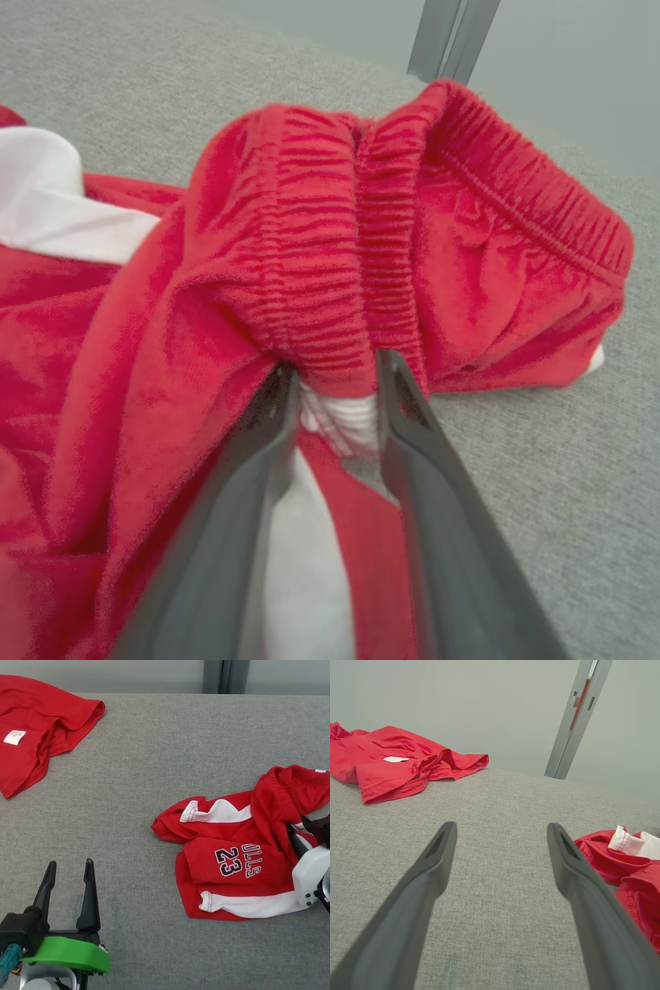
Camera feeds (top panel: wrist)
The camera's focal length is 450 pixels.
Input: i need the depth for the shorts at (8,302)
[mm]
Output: Approximately 111 millimetres.
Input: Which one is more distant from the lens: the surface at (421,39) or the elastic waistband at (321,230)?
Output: The surface at (421,39).
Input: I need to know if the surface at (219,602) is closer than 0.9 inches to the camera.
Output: No.
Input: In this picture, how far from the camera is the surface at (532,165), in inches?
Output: Approximately 4.5 inches.
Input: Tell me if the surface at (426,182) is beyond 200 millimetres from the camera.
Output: No.
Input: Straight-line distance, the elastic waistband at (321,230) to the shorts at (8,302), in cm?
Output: Approximately 8.3 centimetres.
